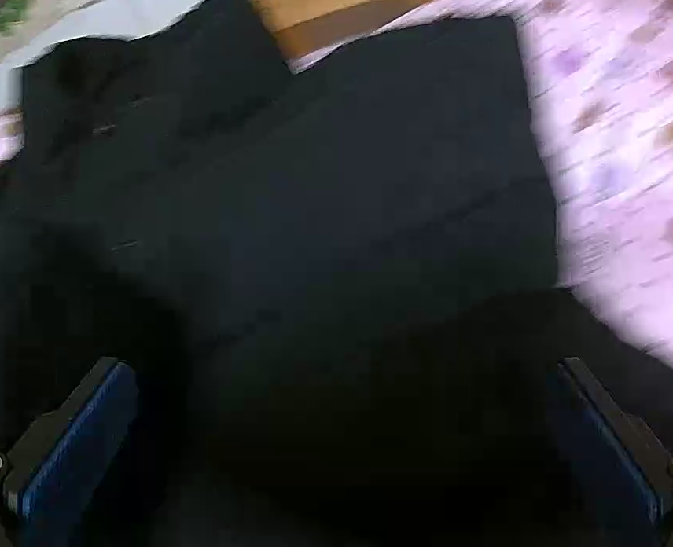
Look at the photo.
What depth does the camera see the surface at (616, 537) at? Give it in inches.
Approximately 2.8 inches
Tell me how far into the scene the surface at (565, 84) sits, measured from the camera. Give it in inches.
Approximately 9.5 inches
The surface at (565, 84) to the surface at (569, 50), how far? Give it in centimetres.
Approximately 2.9 centimetres
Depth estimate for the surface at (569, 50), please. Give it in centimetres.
Approximately 24.8 centimetres
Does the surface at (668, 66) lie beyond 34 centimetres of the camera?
No
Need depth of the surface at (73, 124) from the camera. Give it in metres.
Approximately 0.312 metres
